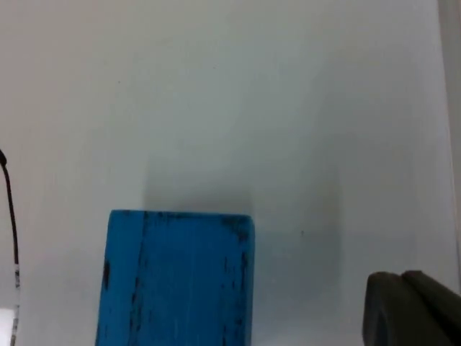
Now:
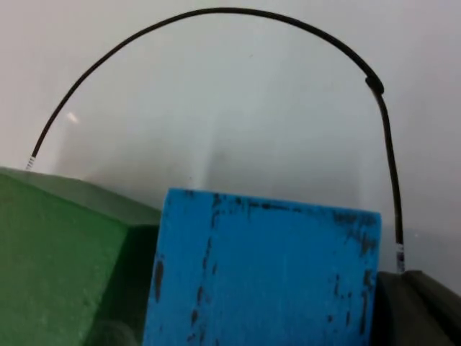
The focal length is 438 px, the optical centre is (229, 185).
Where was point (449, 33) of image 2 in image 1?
[49, 121]
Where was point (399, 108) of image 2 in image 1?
[19, 174]
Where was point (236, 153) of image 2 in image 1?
out of view
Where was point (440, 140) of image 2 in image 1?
[44, 193]
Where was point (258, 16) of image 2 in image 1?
out of view
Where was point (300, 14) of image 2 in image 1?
out of view
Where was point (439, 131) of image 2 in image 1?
[43, 187]
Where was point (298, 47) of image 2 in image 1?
out of view
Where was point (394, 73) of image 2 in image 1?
[16, 150]
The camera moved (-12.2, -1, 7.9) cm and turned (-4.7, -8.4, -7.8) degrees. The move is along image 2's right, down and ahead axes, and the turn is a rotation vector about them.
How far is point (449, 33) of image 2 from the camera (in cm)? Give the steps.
Match in image 1: (49, 121)
Lens distortion: small
Corrected for the turn = (49, 121) rotated by (4.7, 8.4, 7.8) degrees = (130, 69)
Parallax in x = 130 - 449 = -319 px
Pixels from centre = 130 - 229 = -99 px
Depth = (focal length * move right - pixels from centre * move ahead) / parallax = (438 * (-12.2) - (-99) * 7.9) / (-319) = (-5343.6 - (-782.1)) / (-319) = -4561.5 / (-319) = 14.3 cm
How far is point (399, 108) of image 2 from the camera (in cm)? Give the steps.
Match in image 1: (19, 174)
Lens distortion: small
Corrected for the turn = (19, 174) rotated by (4.7, 8.4, 7.8) degrees = (97, 117)
Parallax in x = 97 - 399 = -302 px
Pixels from centre = 97 - 229 = -132 px
Depth = (focal length * move right - pixels from centre * move ahead) / parallax = (438 * (-12.2) - (-132) * 7.9) / (-302) = (-5343.6 - (-1042.8)) / (-302) = -4300.8 / (-302) = 14.2 cm
